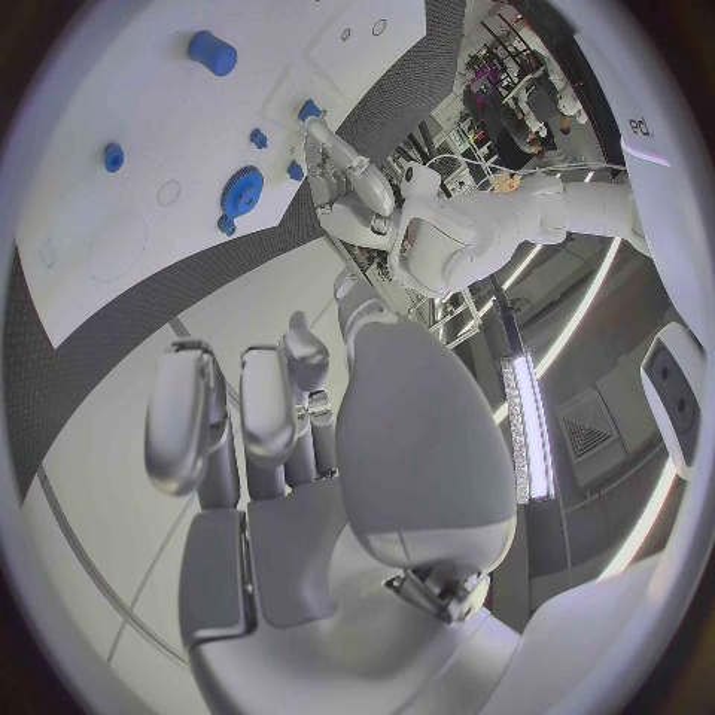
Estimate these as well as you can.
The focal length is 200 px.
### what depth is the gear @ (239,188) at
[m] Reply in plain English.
The distance from the camera to the gear @ (239,188) is 0.184 m.

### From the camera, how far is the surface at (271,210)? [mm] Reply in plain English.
From where the picture was taken, the surface at (271,210) is about 305 mm away.

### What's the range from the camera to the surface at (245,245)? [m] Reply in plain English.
Relative to the camera, the surface at (245,245) sits at a depth of 0.318 m.

